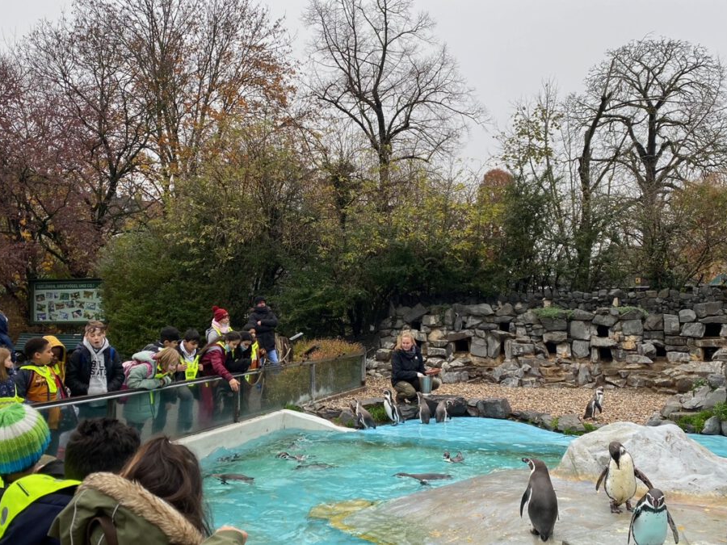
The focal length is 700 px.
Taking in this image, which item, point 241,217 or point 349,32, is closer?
point 241,217

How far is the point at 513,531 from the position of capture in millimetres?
5146

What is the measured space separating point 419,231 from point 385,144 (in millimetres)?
3898

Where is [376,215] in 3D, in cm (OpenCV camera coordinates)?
(28, -126, 1568)

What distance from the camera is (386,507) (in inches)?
249

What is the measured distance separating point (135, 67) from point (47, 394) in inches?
624

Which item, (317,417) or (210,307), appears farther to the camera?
(210,307)

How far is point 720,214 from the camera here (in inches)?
598

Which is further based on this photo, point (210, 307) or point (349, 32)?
point (349, 32)

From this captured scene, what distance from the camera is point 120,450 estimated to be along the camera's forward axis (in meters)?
2.59

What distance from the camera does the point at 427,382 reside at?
12348mm

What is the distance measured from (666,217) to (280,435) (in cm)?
1062

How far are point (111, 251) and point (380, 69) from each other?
9.73 m

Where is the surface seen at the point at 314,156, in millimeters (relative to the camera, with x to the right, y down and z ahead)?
(-1181, -2805, 16916)

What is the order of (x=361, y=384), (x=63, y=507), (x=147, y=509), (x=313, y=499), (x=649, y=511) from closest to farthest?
(x=147, y=509) < (x=63, y=507) < (x=649, y=511) < (x=313, y=499) < (x=361, y=384)

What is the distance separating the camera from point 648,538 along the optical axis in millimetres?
4387

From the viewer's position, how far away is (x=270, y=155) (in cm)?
1575

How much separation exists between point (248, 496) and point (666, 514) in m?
3.99

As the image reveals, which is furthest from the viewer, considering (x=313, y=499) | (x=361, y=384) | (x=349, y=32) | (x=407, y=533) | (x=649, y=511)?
(x=349, y=32)

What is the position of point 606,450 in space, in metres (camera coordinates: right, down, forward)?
(2.41, 1.76, 7.03)

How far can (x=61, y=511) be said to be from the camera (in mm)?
2071

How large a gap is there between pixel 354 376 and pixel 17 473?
35.0ft

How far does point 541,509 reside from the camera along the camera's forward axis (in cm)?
486
